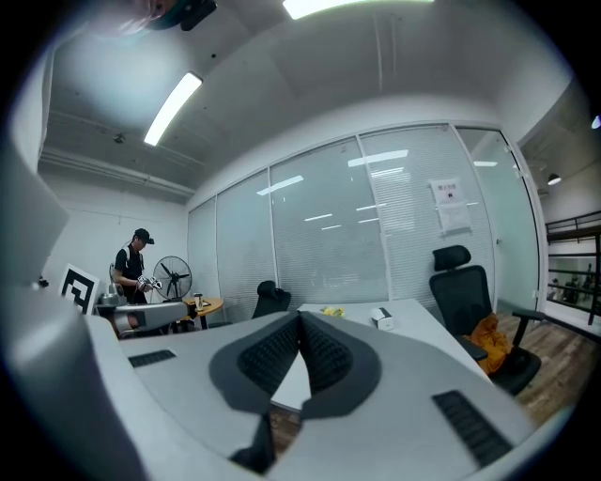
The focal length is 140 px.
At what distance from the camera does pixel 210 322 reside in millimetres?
1946

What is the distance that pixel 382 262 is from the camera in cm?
109.4

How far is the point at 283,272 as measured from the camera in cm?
145.3

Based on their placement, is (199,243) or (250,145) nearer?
(250,145)

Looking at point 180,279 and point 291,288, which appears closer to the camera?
point 291,288

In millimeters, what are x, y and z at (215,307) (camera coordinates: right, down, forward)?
(-952, 740, 1317)

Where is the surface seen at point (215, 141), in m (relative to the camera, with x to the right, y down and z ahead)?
(-1.689, -1.908, 2.158)

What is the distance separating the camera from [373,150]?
3.900ft

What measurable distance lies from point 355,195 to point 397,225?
0.459 meters

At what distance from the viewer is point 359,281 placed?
115.7 centimetres

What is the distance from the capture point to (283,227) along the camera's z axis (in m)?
1.500

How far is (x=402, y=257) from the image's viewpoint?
1.031 m

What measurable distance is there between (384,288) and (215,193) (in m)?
2.630

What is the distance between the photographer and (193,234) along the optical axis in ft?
7.444

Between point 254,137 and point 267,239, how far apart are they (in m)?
1.648

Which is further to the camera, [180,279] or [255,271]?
[180,279]

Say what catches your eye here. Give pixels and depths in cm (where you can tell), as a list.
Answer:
- tissue box (380, 320): 62.7 cm
- person (132, 273)
- fan (174, 277): 188.3 cm

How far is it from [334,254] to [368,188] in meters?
0.681
